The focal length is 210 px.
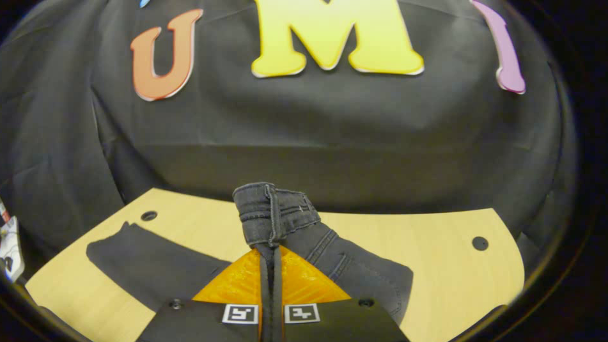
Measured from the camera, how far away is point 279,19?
35.1 centimetres

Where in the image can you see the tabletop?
(478, 242)

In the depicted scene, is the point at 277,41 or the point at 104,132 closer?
the point at 277,41

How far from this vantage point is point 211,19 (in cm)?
37.3

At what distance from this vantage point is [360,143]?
0.475 meters

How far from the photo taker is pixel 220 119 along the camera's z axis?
1.613 ft

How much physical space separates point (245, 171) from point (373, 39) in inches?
20.04

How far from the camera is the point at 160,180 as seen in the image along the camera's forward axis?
62.1cm

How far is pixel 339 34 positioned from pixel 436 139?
0.377m

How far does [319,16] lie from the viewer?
13.37 inches

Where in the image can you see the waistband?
[268, 209]

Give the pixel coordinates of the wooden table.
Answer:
(434, 267)

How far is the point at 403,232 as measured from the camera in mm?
448

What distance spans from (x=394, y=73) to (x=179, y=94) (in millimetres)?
563

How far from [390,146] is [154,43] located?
0.746m

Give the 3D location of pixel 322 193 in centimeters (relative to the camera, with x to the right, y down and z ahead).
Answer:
(5.2, 6.9, 55.5)

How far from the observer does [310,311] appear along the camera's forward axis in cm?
6.4

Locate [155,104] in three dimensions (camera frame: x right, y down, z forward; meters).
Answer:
(-0.430, -0.224, 0.458)

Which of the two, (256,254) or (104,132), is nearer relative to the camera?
(256,254)

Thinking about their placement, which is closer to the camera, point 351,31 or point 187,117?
point 351,31
